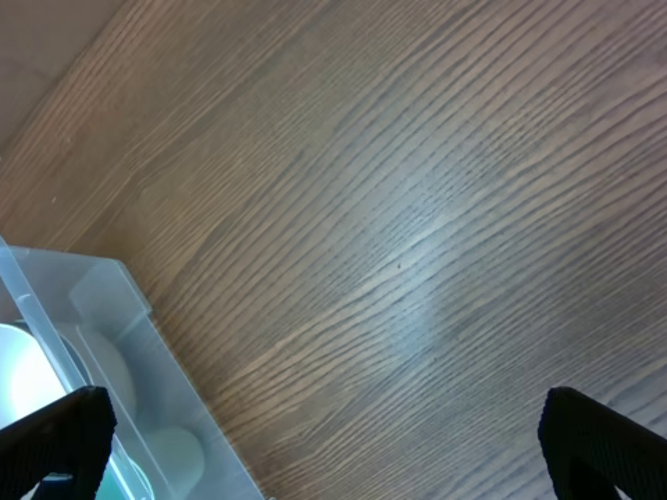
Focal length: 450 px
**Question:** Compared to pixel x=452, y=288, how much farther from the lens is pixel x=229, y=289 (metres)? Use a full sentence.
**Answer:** The offset in depth of pixel x=229, y=289 relative to pixel x=452, y=288 is 0.059 m.

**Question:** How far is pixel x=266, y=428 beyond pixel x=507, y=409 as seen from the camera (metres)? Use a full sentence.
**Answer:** The additional distance from the camera to pixel x=266, y=428, beyond pixel x=507, y=409, is 0.059 m.

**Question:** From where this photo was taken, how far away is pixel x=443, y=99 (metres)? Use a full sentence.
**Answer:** The image puts pixel x=443, y=99 at a depth of 0.356 m.

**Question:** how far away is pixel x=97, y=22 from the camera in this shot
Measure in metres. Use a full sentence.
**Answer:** Pixel x=97, y=22 sits 0.456 m from the camera.

